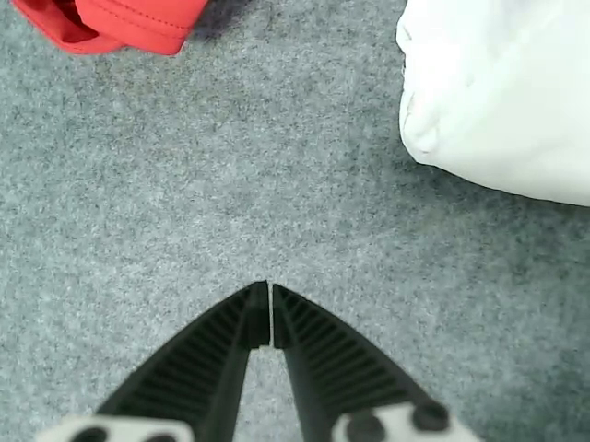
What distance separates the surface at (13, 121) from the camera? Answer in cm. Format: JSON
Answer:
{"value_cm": 25.2}
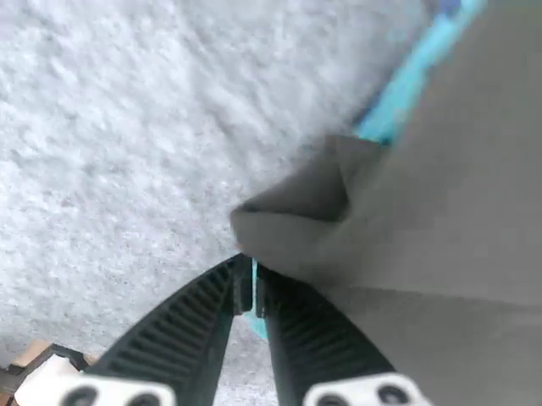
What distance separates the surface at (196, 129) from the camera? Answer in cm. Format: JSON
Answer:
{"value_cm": 13.7}
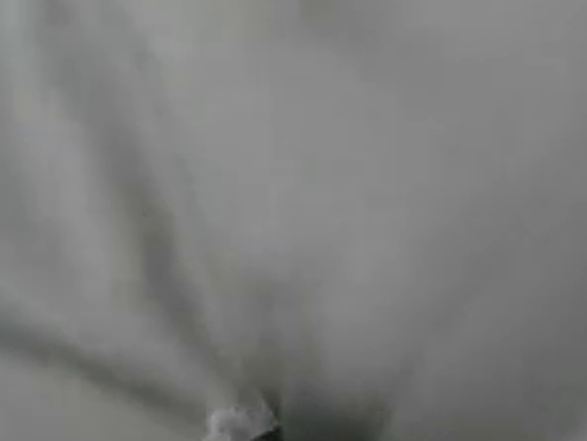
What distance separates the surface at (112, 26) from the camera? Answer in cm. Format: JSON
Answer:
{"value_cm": 17.7}
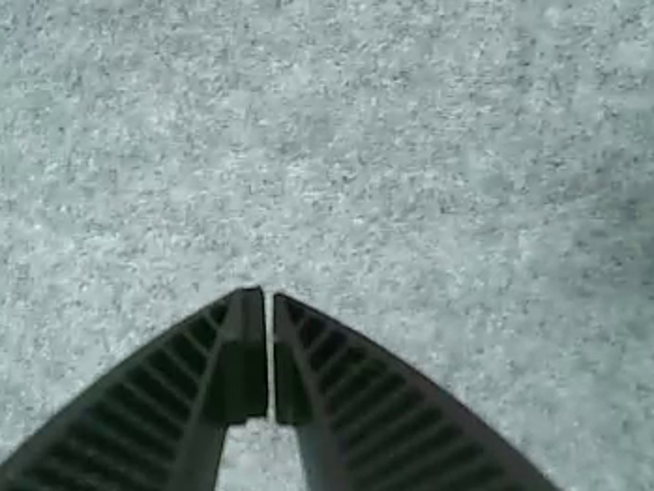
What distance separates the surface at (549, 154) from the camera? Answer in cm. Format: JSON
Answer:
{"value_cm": 22.9}
